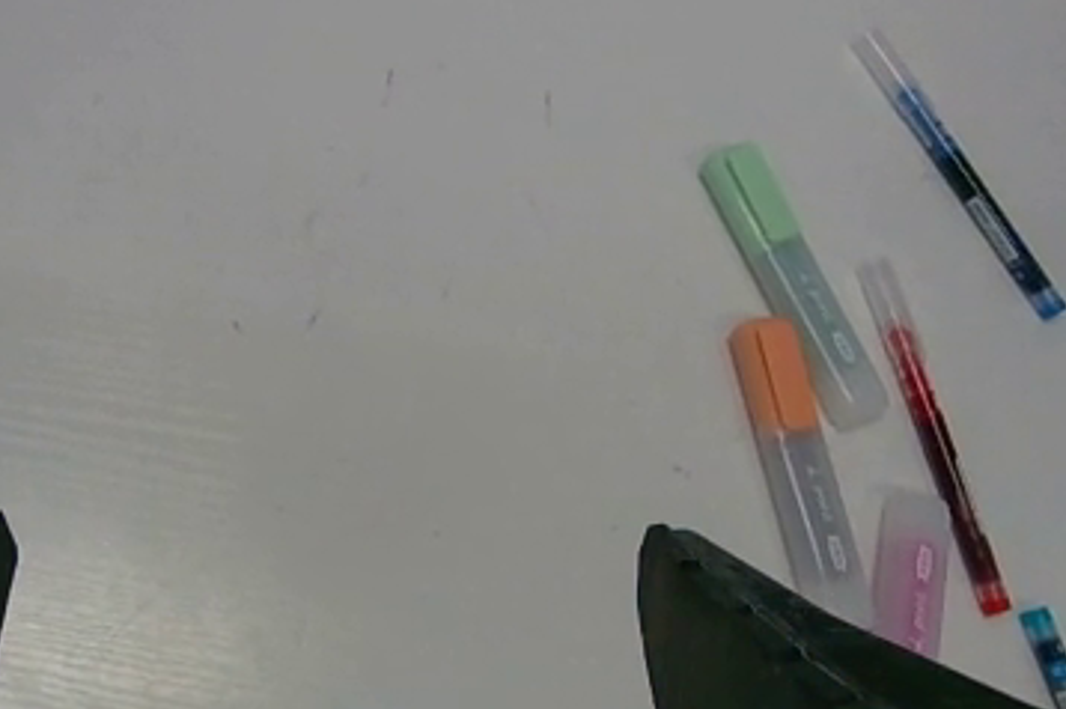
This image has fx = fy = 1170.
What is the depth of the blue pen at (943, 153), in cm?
48.5
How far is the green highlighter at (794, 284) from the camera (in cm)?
44.7
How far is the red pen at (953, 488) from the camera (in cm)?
44.0
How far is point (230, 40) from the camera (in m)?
0.442
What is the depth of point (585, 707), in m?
0.387
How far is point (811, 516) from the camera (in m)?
0.421
